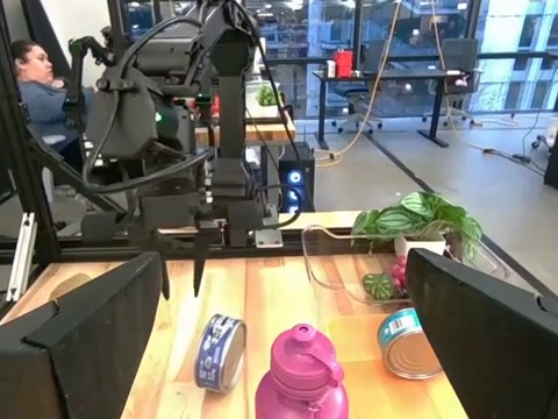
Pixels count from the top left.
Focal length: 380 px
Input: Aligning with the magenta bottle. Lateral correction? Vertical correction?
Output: Correction is 0.020 m to the right and 0.152 m down.
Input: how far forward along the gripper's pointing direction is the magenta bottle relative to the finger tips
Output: 0.098 m forward.
